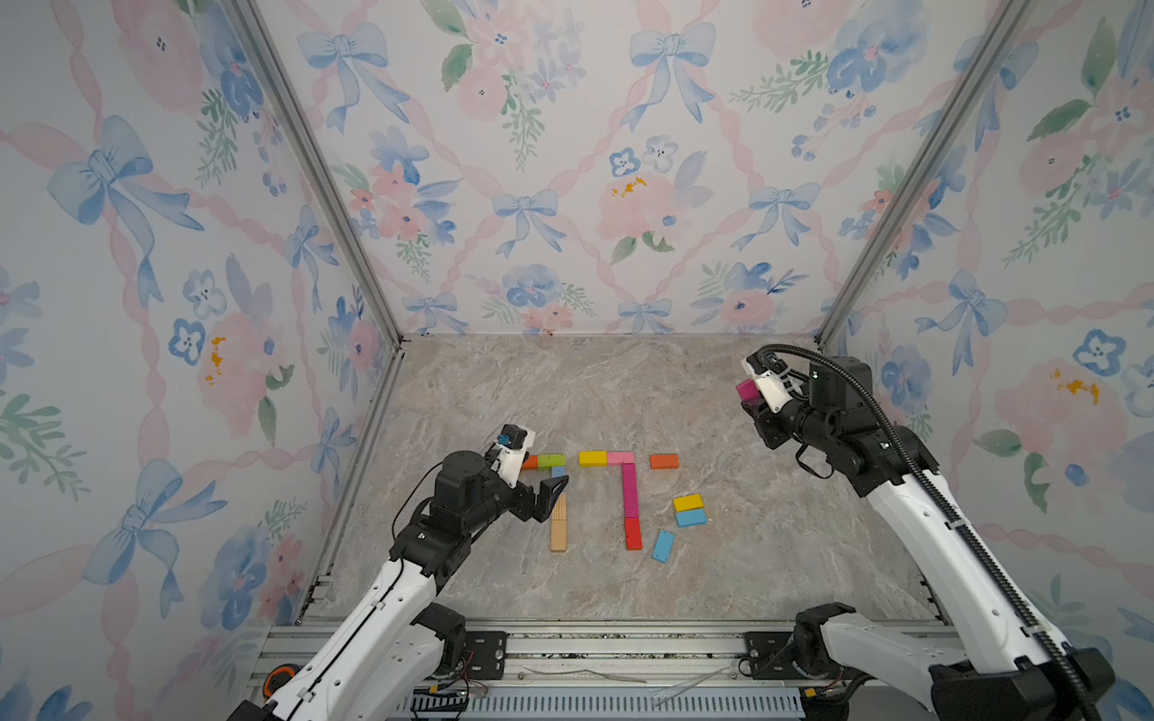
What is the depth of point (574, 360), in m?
1.190
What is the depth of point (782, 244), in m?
1.057
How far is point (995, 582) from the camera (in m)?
0.415
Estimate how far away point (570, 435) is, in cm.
104.1
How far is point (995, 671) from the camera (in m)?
0.397
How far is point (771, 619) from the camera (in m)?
0.809
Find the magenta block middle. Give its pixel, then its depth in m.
(629, 478), 0.970 m
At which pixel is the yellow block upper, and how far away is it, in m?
(586, 458), 0.987 m
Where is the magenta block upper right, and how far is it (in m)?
(631, 496), 0.944 m
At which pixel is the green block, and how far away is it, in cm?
(545, 461), 98.3 cm
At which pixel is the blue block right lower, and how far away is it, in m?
(685, 519), 0.912 m
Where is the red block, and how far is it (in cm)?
(634, 539), 88.6 cm
